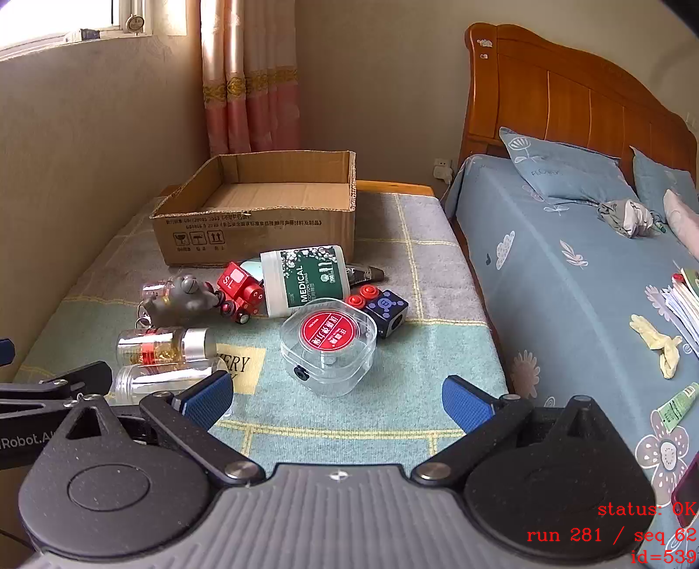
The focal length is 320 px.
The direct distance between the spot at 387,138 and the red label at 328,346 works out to 136.3 centimetres.
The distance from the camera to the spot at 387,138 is 135.3 centimetres.
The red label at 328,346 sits 25.9 centimetres from the camera.
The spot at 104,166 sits 42.0 centimetres from the camera.
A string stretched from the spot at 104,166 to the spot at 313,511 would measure 60.8 centimetres.
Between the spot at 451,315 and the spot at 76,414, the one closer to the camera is the spot at 76,414.
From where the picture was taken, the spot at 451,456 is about 6.1 centimetres away.
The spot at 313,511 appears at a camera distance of 4.6 centimetres.
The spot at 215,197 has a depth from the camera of 51.3 centimetres.
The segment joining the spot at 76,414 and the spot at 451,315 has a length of 34.0 centimetres.
